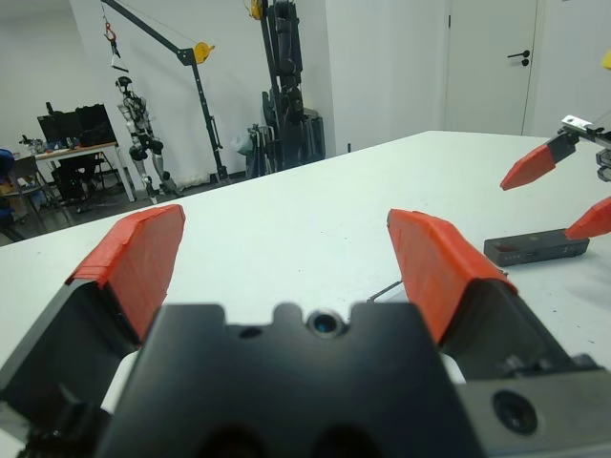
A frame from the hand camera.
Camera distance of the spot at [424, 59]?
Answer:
7.4 feet or so.
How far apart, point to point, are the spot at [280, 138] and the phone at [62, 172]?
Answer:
I don't see any phone in this image.
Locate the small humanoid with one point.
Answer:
[135, 125]
